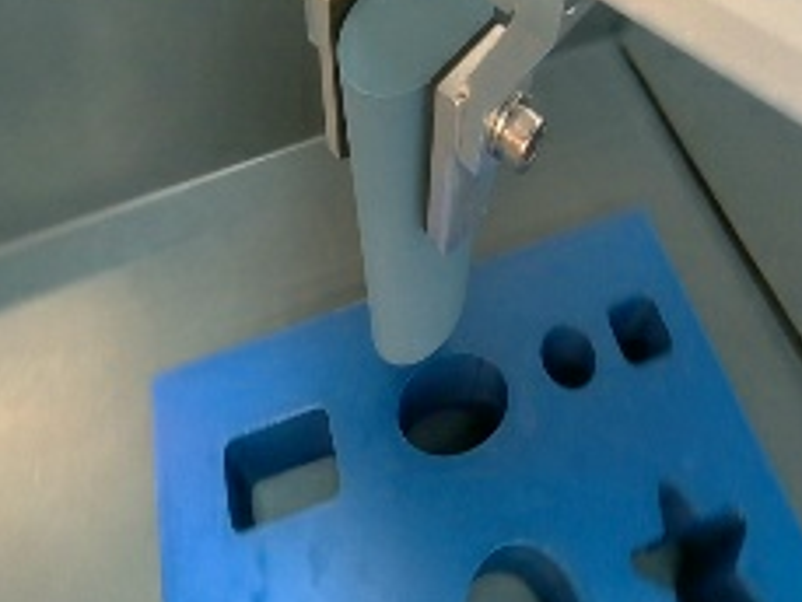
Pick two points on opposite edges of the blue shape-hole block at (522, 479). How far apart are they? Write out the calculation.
Actual size ≈ 23.2 cm
Edges: (158, 496), (767, 469)
Apparent size = sqrt((767 - 158)^2 + (496 - 469)^2) = 610 px
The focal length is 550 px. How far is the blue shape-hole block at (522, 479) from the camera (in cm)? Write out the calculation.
Depth = focal length * actual size / apparent size = 550 * 23.2 / 610 = 20.9 cm
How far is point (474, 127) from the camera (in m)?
0.11
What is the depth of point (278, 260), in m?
0.30
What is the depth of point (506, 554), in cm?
20.8
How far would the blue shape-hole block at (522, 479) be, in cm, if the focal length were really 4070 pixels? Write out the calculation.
Depth = focal length * actual size / apparent size = 4070 * 23.2 / 610 = 154.8 cm
